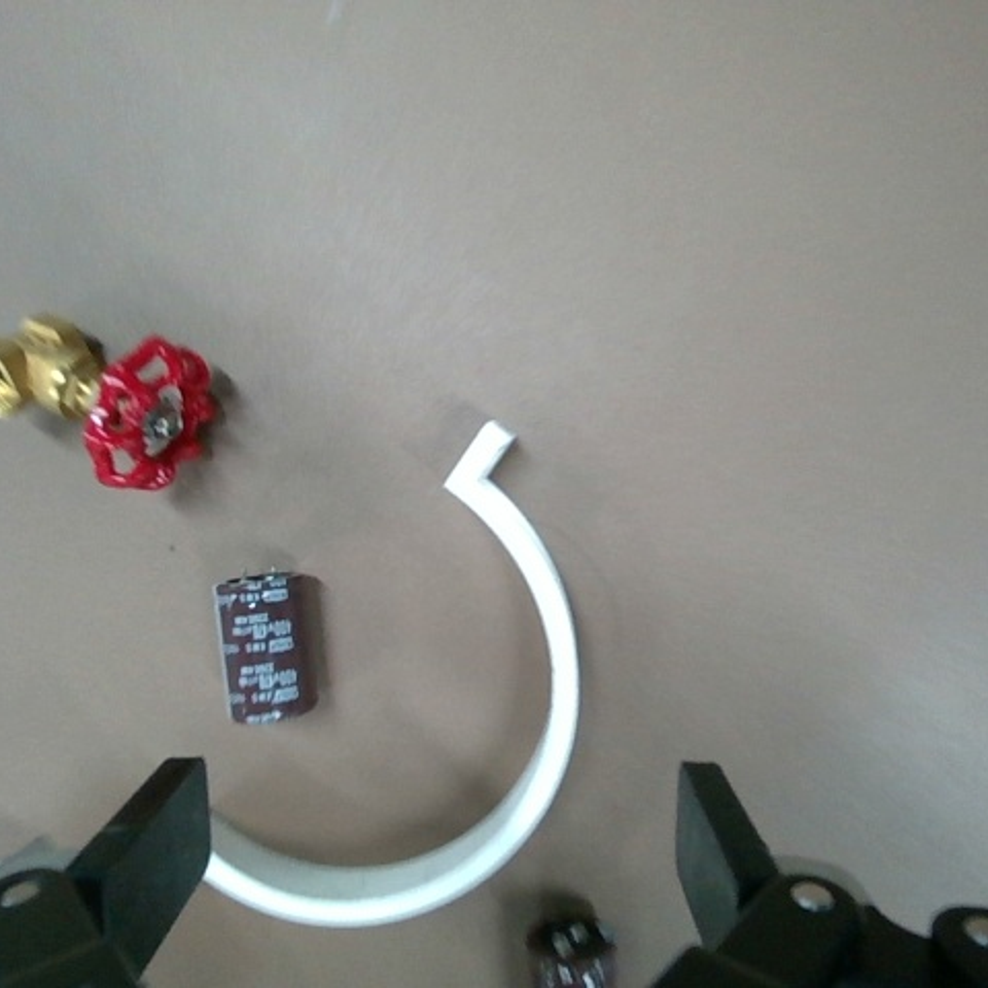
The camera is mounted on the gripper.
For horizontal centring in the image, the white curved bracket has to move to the right.
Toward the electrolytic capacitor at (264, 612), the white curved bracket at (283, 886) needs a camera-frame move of 0.2 inches left, 3.7 inches up and 0.3 inches back.
